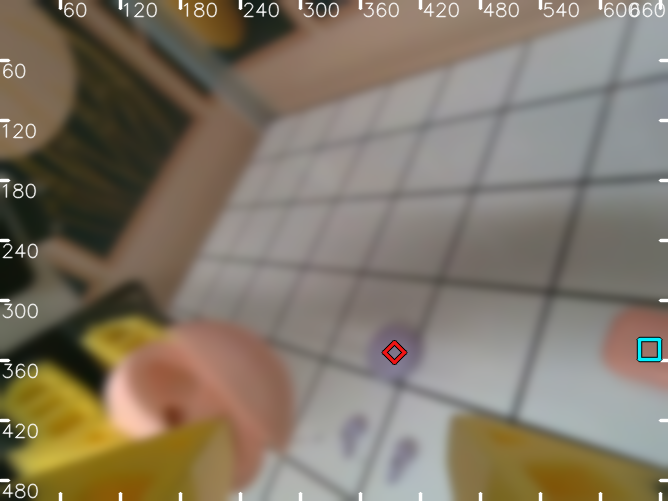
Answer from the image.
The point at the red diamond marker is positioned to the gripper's right.
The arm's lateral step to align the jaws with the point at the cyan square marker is 184 mm to the right.
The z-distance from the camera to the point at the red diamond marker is 382 mm.
